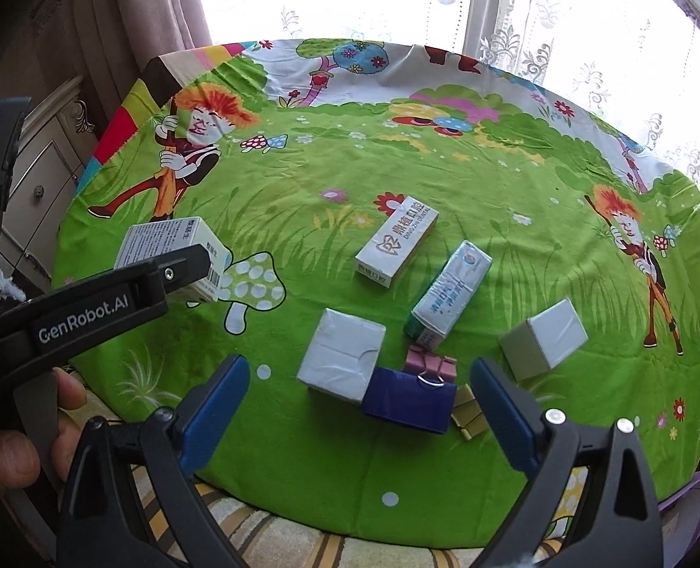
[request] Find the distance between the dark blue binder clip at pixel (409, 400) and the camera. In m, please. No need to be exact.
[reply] The depth is 0.14 m.
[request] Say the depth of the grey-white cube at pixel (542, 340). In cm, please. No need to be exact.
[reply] Close to 13 cm.
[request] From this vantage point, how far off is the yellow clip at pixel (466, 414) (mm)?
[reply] That's 146 mm.
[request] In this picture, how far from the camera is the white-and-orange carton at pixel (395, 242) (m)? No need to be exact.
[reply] 0.20 m, roughly.
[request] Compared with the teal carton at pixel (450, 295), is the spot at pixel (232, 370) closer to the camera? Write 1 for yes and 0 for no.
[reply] 1
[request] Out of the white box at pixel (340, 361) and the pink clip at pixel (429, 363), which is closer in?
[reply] The white box is closer to the camera.
